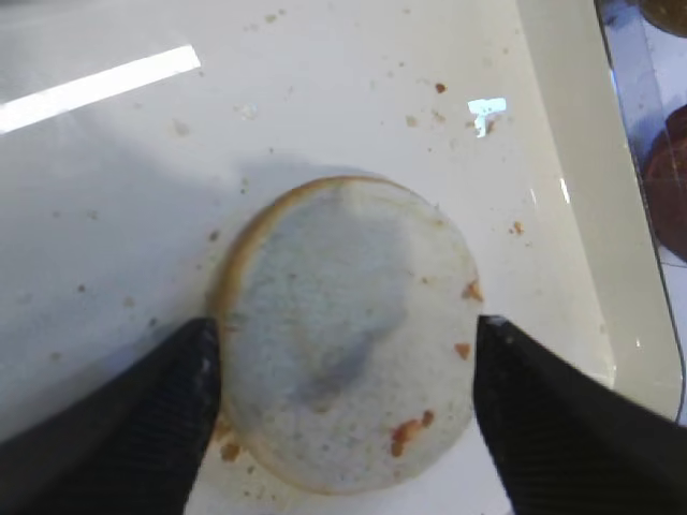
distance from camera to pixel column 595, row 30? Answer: It's about 7.3 inches away.
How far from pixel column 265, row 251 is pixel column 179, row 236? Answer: I'd say 0.9 inches.
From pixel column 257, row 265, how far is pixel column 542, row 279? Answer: 4.9 inches or so.
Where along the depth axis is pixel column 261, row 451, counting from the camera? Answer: Maybe 5.4 inches.
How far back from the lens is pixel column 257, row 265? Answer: It's roughly 5.3 inches from the lens.
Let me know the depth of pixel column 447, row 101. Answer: Close to 7.0 inches.
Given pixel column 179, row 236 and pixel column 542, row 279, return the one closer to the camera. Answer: Pixel column 179, row 236 is closest.
